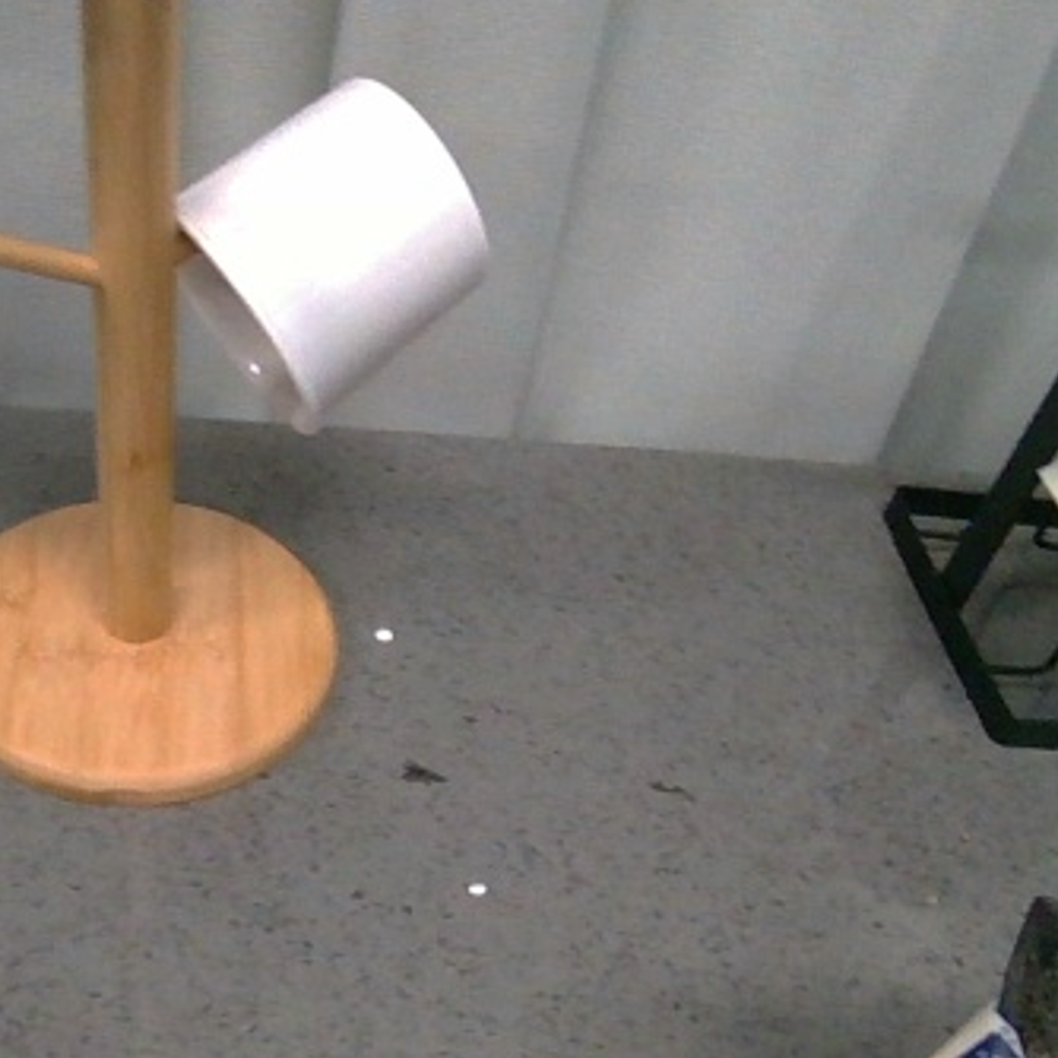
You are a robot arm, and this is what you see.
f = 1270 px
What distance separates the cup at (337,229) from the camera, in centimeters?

31.5 centimeters, roughly.

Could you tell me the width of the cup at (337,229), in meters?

0.062 meters or so.

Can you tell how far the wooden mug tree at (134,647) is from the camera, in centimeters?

That's 40.3 centimeters.

